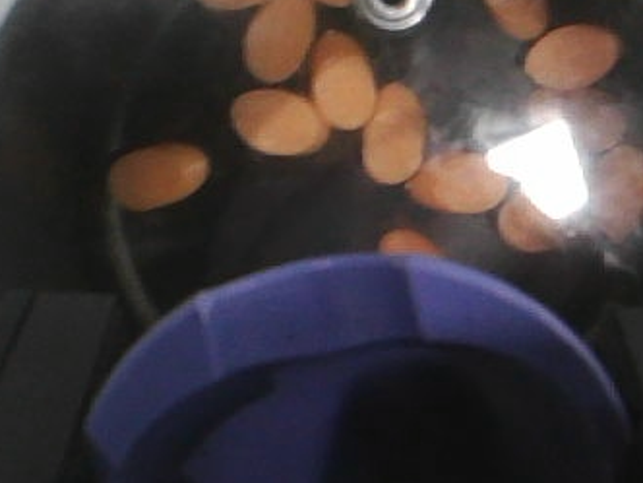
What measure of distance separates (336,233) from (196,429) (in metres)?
0.170

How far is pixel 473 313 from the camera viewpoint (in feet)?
0.301

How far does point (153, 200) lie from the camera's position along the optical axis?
262mm

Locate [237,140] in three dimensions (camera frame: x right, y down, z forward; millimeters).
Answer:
(-23, -27, 258)

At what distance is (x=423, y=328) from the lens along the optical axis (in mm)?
92

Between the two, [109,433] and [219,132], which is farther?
[219,132]

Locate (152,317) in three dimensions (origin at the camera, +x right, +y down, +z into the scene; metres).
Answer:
(-0.047, 0.021, 0.270)

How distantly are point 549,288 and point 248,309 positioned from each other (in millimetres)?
188

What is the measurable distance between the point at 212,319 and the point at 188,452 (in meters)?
0.014

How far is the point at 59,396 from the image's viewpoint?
0.093 meters

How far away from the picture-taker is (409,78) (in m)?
0.254

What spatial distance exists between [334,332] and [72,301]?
32 millimetres

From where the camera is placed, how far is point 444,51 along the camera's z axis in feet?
0.828

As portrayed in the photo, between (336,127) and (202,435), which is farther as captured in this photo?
(336,127)

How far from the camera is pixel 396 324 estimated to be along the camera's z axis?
92 mm

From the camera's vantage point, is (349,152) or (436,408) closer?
(436,408)

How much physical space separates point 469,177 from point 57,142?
11.1cm

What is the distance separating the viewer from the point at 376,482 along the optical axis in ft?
0.323

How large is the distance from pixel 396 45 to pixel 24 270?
114mm

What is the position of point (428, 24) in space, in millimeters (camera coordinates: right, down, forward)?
(29, -58, 250)

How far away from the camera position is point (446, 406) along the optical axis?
3.77 inches
